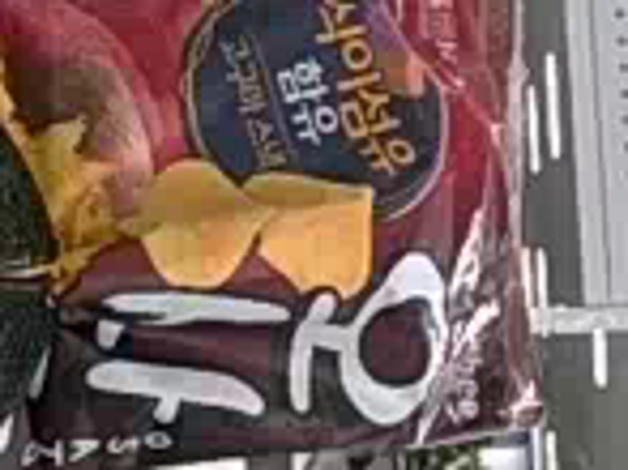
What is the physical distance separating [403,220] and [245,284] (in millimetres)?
39

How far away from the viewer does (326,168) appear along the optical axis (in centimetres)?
20.8

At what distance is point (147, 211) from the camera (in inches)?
7.86

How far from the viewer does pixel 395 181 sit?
21.0 cm

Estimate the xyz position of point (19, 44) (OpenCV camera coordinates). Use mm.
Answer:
(-63, -41, 204)

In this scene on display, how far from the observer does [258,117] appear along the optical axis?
20.8cm

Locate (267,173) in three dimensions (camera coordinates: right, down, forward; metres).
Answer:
(-0.010, -0.013, 0.206)

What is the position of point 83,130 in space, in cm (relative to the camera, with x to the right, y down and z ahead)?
(-4.8, -2.2, 19.9)

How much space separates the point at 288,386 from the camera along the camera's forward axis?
8.10 inches

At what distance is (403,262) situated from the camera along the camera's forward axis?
0.688 ft

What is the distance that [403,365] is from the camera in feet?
0.694

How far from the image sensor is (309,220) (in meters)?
0.202

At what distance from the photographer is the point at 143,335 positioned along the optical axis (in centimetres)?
19.7
